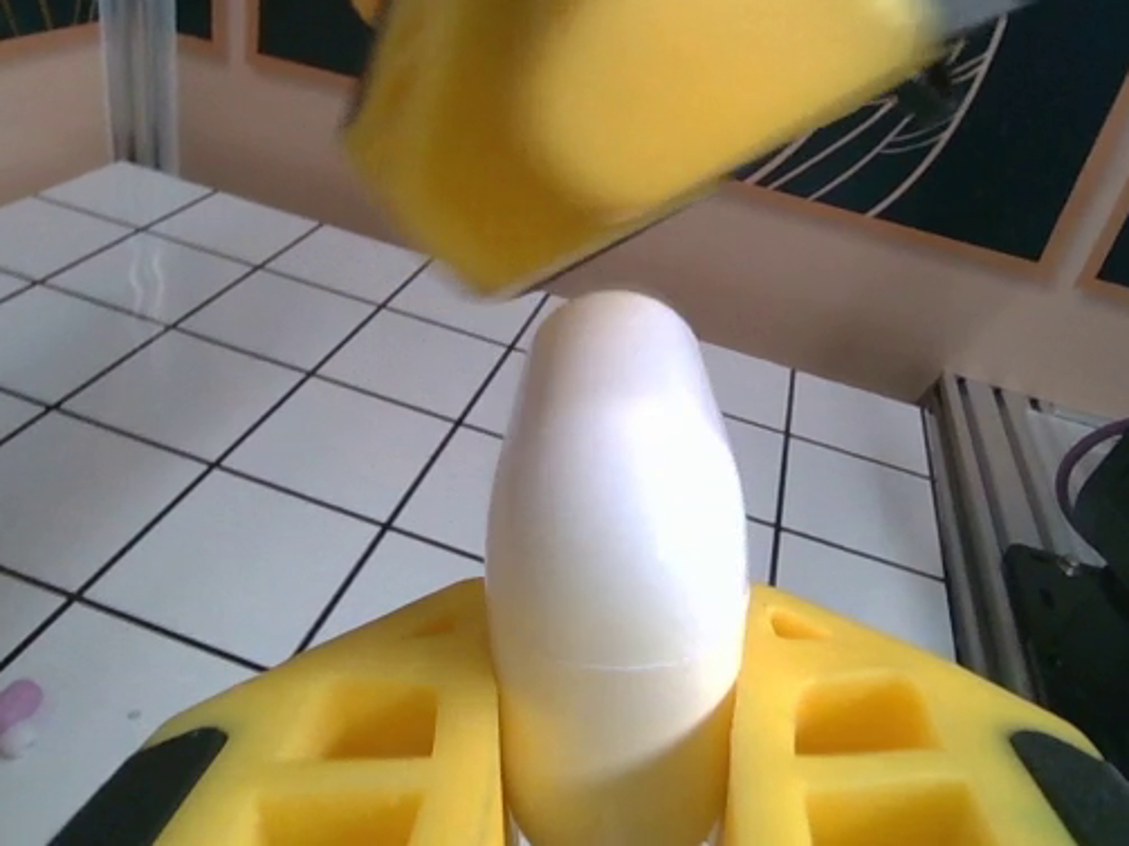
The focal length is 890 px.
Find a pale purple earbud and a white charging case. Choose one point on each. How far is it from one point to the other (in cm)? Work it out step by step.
Pale purple earbud: pixel (16, 719), depth ≈ 32.2 cm
White charging case: pixel (616, 512), depth ≈ 6.5 cm
Difference in the image plane ≈ 25.0 cm
Depth difference = 32.2 - 6.5 = 25.7 cm
Straight-line distance = √(difference in the image plane² + depth difference²) = √(25.0² + 25.7²) = 35.9 cm
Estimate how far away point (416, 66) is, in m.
0.11
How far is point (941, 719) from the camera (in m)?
0.06
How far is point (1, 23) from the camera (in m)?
0.64
